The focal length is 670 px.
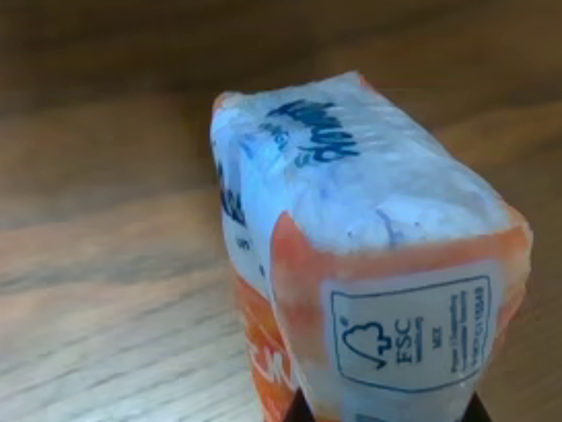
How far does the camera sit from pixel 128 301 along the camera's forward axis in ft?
0.576

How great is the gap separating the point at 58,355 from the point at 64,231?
3.1 cm

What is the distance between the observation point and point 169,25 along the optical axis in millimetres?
170

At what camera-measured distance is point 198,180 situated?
177 mm

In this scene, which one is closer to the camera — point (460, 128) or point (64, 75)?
point (64, 75)

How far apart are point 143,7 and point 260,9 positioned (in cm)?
2.9

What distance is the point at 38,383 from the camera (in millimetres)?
172

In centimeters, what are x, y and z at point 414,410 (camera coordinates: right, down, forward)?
(1.4, 2.0, 6.7)

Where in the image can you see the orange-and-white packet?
(367,229)

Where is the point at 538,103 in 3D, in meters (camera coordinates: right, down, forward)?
(0.080, -0.033, 0.198)

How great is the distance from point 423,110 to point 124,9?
8.4 cm

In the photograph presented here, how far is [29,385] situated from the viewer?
0.172m

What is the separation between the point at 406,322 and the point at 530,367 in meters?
0.163

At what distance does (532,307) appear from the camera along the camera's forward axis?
0.205 metres

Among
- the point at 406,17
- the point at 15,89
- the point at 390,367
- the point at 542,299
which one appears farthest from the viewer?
the point at 542,299

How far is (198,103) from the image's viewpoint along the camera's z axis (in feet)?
0.572

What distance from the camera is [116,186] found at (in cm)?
17.2

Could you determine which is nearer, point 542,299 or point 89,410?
point 89,410
